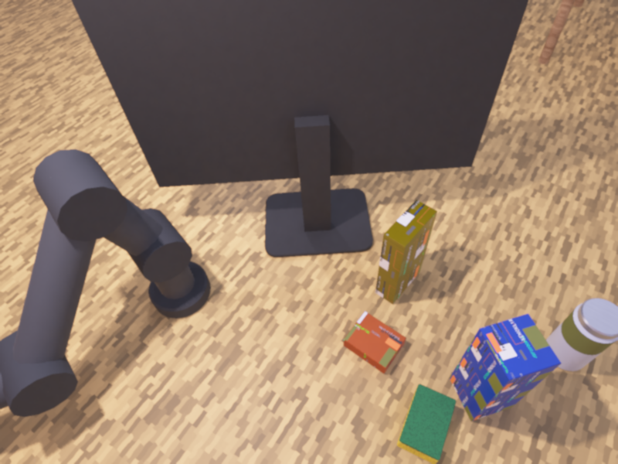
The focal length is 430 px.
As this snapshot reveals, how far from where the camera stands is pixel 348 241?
2.871 feet

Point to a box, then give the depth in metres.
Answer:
(502, 366), 0.530 metres

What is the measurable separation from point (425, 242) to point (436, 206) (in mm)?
222

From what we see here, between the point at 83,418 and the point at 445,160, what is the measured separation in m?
0.753

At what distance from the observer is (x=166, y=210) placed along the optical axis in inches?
37.92

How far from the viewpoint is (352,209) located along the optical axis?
92.5cm

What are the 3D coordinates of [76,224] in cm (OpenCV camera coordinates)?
(-28.6, -0.9, 53.4)

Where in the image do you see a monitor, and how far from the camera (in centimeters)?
(309,78), 64.4 centimeters

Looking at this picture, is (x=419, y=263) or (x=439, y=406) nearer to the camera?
(x=439, y=406)

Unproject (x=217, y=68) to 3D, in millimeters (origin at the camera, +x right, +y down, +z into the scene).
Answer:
(-132, -235, 624)

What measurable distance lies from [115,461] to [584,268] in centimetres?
87.8

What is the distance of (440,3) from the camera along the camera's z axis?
1.855ft

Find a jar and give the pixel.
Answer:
(585, 333)

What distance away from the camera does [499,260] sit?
0.843m

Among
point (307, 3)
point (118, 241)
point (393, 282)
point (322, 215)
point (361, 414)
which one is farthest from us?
point (322, 215)

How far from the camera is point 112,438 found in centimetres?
68.0

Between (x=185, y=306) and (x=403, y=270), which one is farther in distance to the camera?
(x=185, y=306)

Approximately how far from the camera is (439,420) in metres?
0.639

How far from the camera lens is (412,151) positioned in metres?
0.768

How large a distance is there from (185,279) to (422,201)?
0.522m
